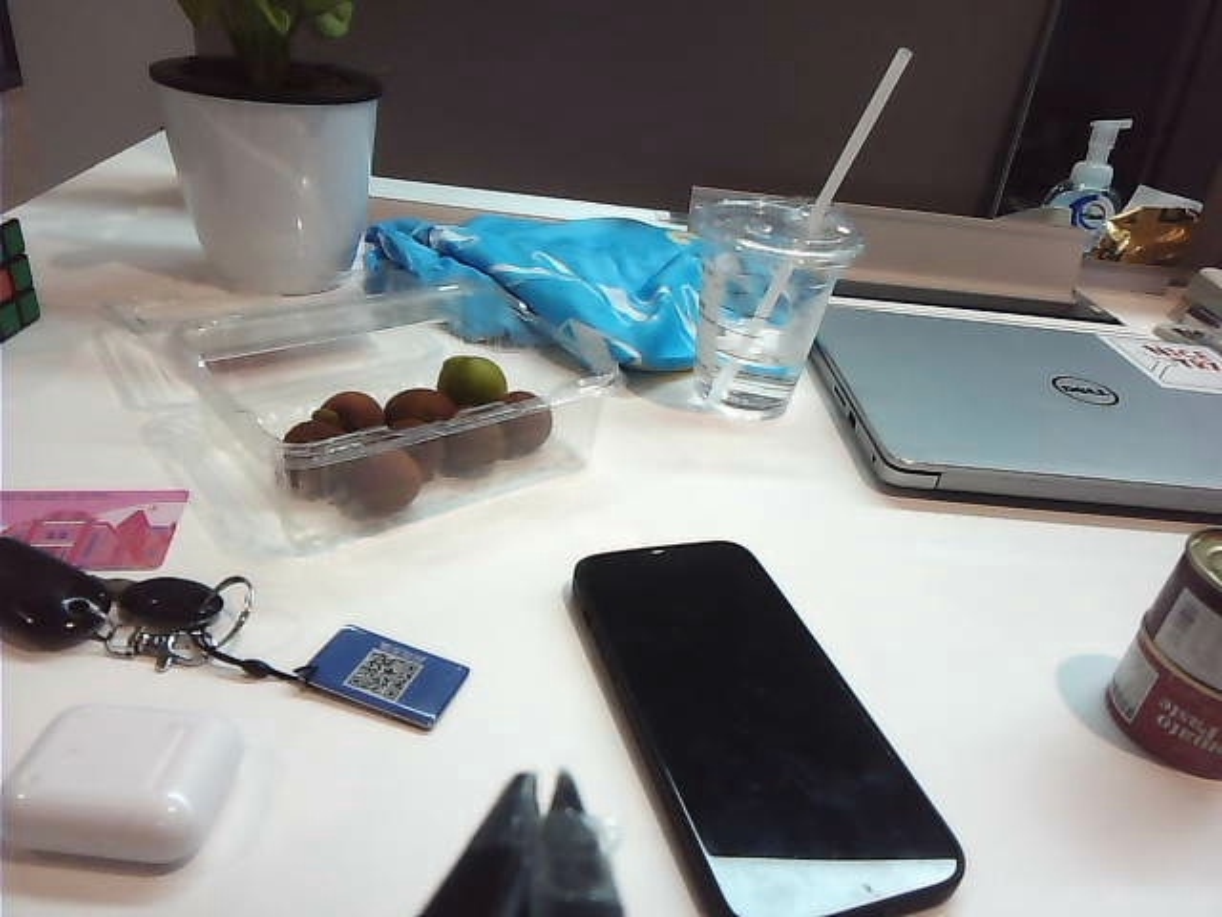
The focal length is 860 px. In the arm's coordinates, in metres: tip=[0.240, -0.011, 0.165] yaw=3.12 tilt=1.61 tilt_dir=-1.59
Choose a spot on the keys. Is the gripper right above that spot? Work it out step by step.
Keys: pixel (172, 604)
Where the gripper would land: below the image
Gap right in the image ≈ -0.137 m
Gap up in the image ≈ 0.177 m
Image right, in the arm's axes = (cos(yaw), sin(yaw)) = (cos(3.12), sin(3.12)) = (-1.000, 0.022)
Image up, in the arm's axes = (-sin(yaw), cos(yaw)) = (-0.022, -1.000)
Move = gap right · image right + gap up · image up = -0.137 · (-1.000, 0.022) + 0.177 · (-0.022, -1.000) = (0.133, -0.180) m
Target = tip + move = (0.240, -0.011) + (0.133, -0.180) = (0.373, -0.191) m
Length of the move = √(0.133² + (-0.180)²) = 0.224 m
Lined up (within 0.02 m)? 0.224 ≥ 0.02, so no
